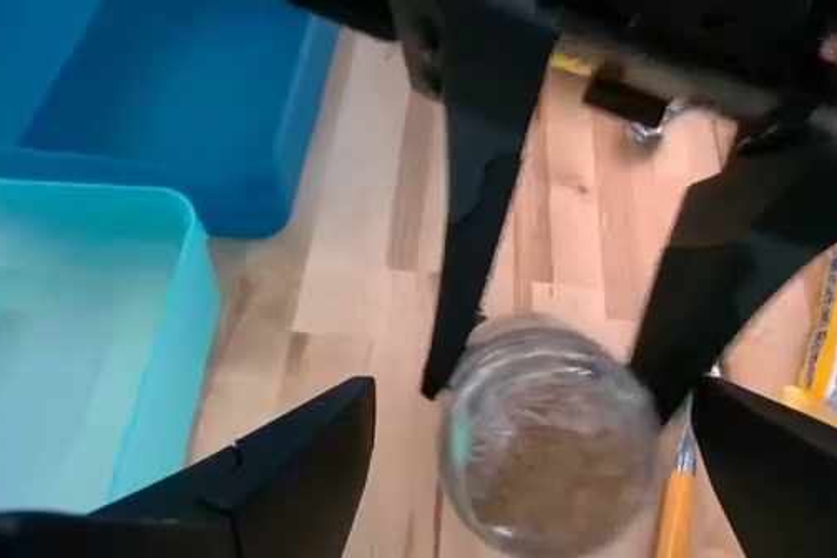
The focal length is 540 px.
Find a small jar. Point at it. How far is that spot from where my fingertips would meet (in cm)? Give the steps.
Where the fingertips would meet: pixel (539, 398), depth: about 11.0 cm
Small jar: pixel (548, 425), depth: about 8.2 cm
Ahead = object depth - fingertip depth = 8.2 - 11.0 = -2.8 cm
Right of the fingertips: about -0.1 cm
Down from the fingertips: about 0.0 cm
Total distance = sqrt(ahead^2 + right^2 + down^2) = sqrt((-2.8)^2 + (-0.1)^2 + 0.0^2) = 2.8 cm
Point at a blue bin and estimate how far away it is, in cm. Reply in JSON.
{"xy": [125, 92], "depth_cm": 35.0}
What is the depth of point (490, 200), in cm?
10.3
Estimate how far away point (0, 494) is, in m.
0.24
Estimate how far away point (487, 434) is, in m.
0.08
